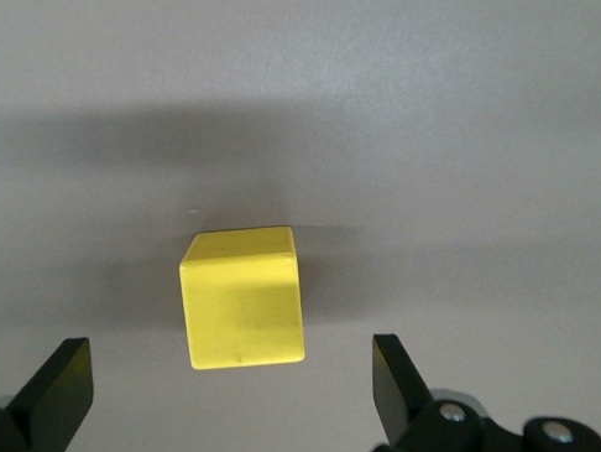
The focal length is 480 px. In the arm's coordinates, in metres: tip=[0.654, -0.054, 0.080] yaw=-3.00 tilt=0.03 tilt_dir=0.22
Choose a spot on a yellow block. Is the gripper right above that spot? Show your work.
Yellow block: pixel (240, 274)
Where the gripper would land: (240, 296)
Error right in the image ~ 0.000 m
Error up in the image ~ 0.010 m
Image right, in the arm's axes = (cos(yaw), sin(yaw)) = (cos(-3.00), sin(-3.00)) = (-0.990, -0.141)
Image up, in the arm's axes = (-sin(yaw), cos(yaw)) = (0.141, -0.990)
Move = error right * image right + error up * image up = 0.000 * (-0.990, -0.141) + 0.010 * (0.141, -0.990) = (0.001, -0.010) m
Target = tip + move = (0.654, -0.054) + (0.001, -0.010) = (0.655, -0.064) m
Length of the move = sqrt(0.001**2 + (-0.010)**2) = 0.010 m
Lined up (within 0.02 m)? 0.010 < 0.02, so yes
